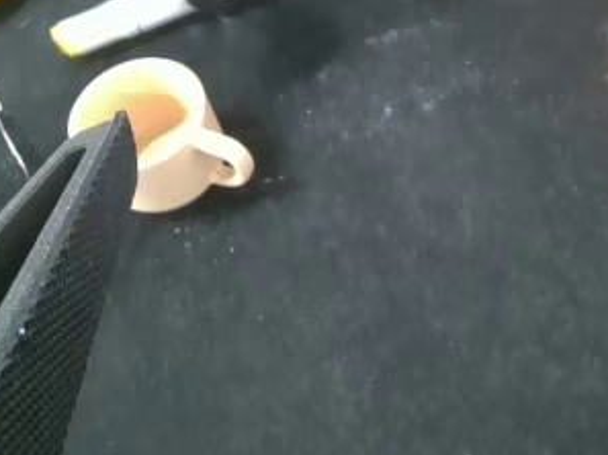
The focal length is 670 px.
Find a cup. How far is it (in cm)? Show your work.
Position in the image: (193, 158)
Edge pixels: (108, 69), (196, 198)
Size in the image = √((196 − 108)² + (198 − 69)²) = 156 px
True size ≈ 6.5 cm
Depth = focal length × true size / size in the image = 670 × 6.5 / 156 = 27.9 cm
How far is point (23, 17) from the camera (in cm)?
35.8
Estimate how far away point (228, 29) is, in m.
0.331
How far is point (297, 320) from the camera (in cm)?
24.7
